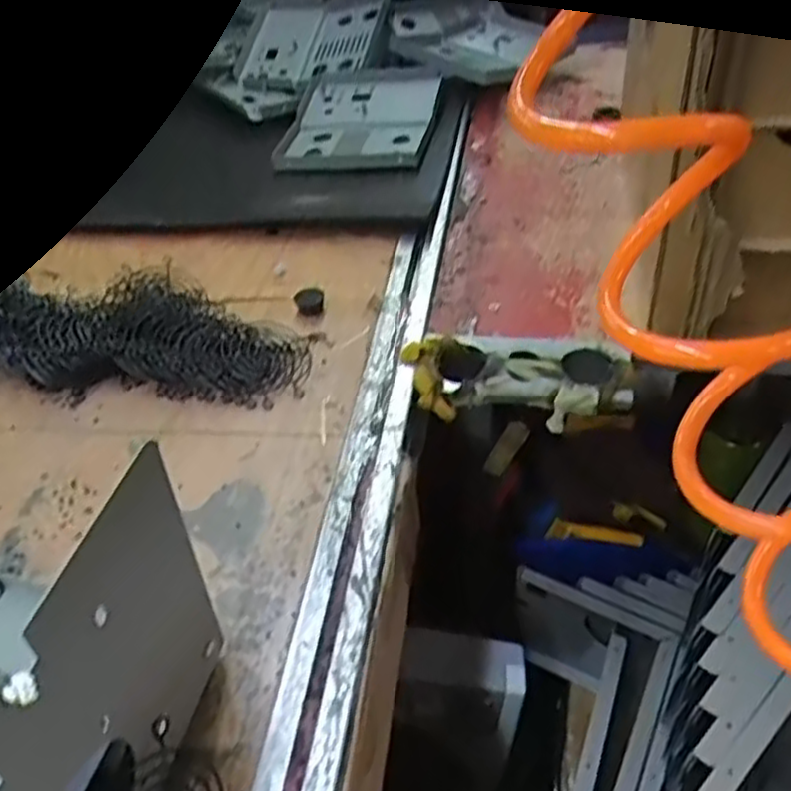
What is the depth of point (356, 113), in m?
0.74
